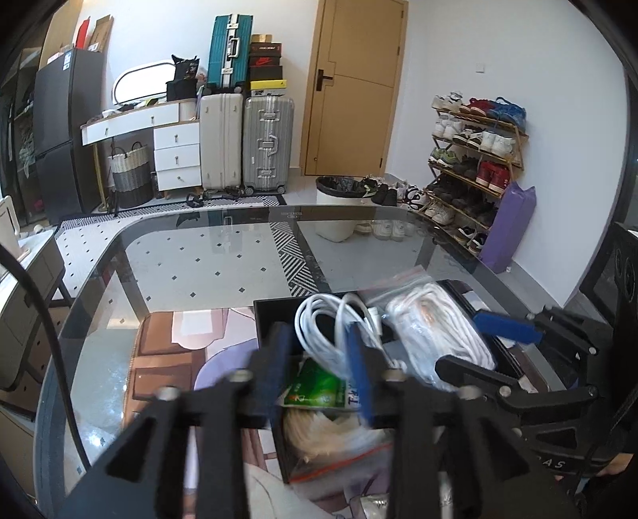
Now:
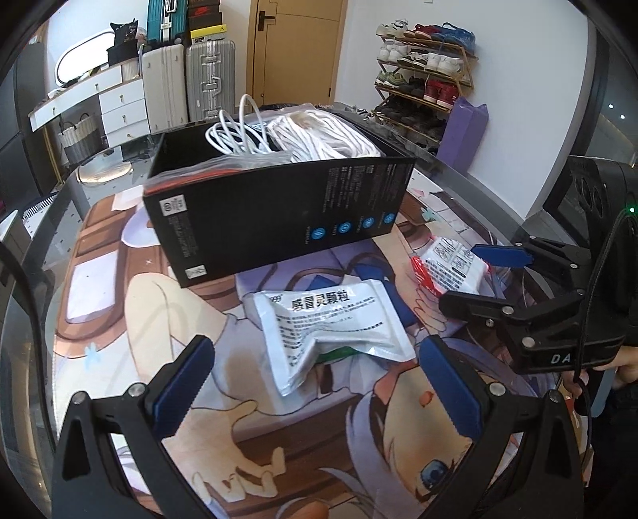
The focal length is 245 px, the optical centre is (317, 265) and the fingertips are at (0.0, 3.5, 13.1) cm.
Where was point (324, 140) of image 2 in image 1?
[448, 343]
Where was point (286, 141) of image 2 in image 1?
[410, 339]
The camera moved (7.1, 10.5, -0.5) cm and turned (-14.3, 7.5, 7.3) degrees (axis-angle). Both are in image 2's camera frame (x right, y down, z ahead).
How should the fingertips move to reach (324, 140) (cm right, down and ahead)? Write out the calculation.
Same point in image 1: (448, 343)
Lens distortion: too large to triangulate
Depth ~ 17.3 cm
Right of the camera ~ 0.5 cm
Down from the camera ~ -9.7 cm
From the fingertips = (right, down, depth) - fingertips = (0.5, -9.7, 17.3) - (0.0, 3.5, 13.1) = (0.5, -13.2, 4.2) cm
Between the fingers? no
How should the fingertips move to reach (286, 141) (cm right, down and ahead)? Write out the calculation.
Same point in image 1: (410, 339)
Lens distortion: too large to triangulate
Depth ~ 16.9 cm
Right of the camera ~ -2.3 cm
Down from the camera ~ -9.4 cm
From the fingertips = (right, down, depth) - fingertips = (-2.3, -9.4, 16.9) - (0.0, 3.5, 13.1) = (-2.3, -12.9, 3.8) cm
Between the fingers? no
